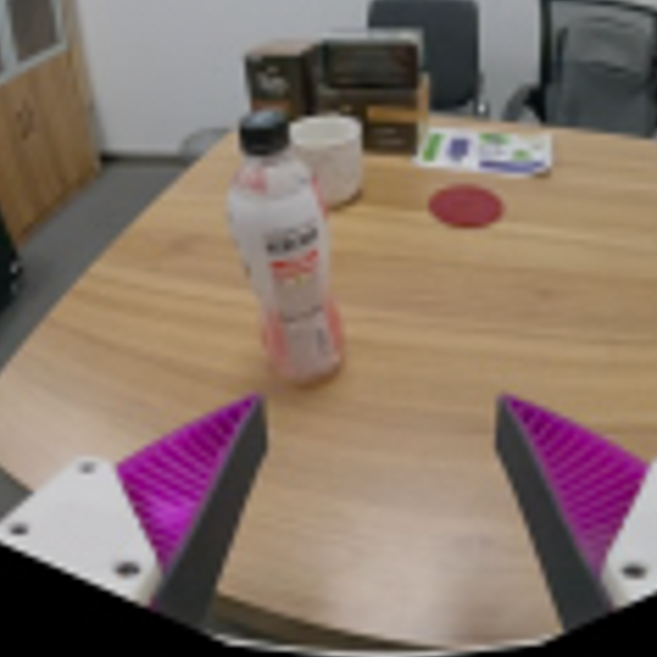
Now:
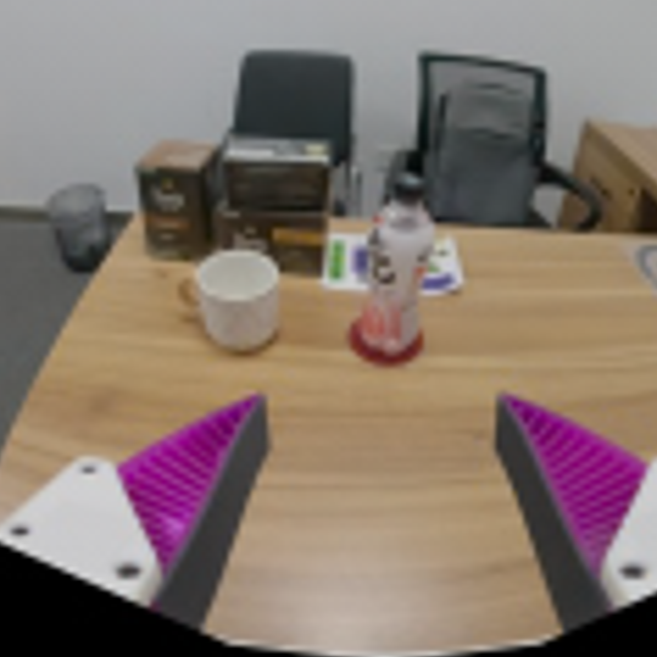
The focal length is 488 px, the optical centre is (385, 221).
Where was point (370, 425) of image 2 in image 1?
[433, 273]
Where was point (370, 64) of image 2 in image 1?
[496, 10]
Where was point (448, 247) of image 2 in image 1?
[544, 142]
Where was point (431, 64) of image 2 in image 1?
[550, 2]
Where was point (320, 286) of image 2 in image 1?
[411, 163]
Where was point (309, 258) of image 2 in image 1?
[401, 136]
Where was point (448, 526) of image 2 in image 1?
[491, 374]
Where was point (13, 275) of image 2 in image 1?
hidden
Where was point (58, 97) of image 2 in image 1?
[191, 47]
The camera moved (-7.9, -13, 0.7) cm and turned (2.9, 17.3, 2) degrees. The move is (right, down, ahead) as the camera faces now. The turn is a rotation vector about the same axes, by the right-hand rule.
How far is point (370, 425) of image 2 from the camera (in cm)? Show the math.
Same point in image 1: (433, 273)
Lens distortion: too large to triangulate
Estimated depth ≈ 46.2 cm
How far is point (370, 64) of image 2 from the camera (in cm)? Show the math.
Same point in image 1: (496, 10)
Lens distortion: too large to triangulate
Estimated depth ≈ 176.9 cm
